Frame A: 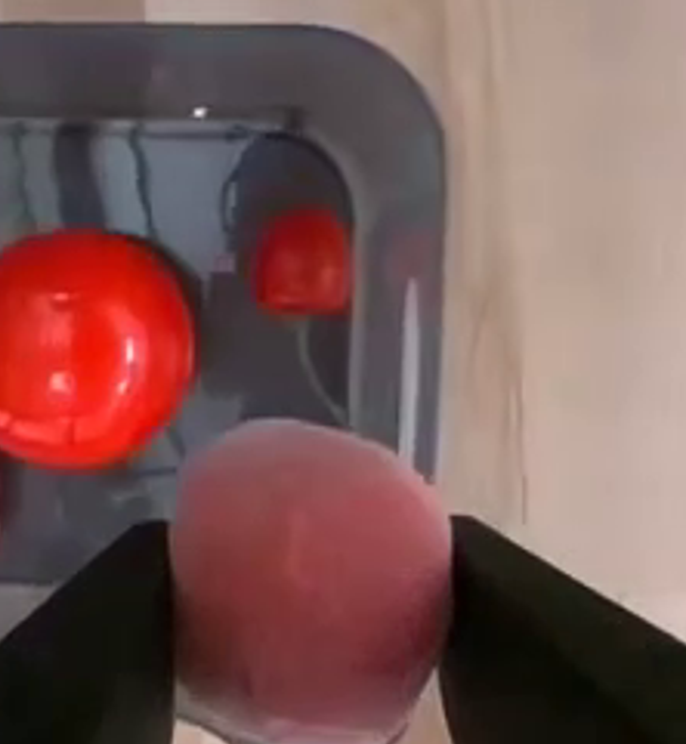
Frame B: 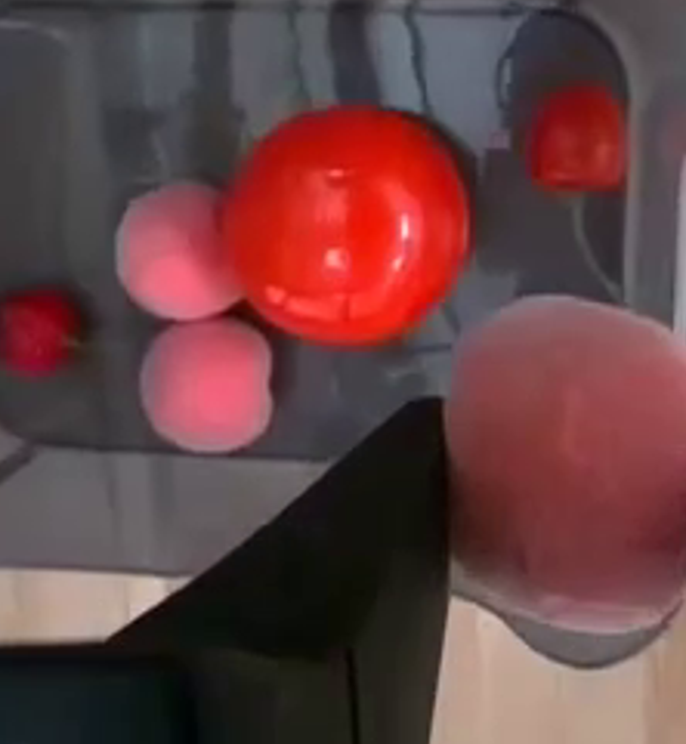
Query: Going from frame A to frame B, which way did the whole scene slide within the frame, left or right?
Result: right
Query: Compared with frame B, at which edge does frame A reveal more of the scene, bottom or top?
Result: top
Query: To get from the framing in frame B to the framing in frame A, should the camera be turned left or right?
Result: right
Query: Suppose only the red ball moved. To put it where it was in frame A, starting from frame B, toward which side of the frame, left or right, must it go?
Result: left
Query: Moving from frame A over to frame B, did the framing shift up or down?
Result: down
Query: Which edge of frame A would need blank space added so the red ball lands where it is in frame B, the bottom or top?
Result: bottom
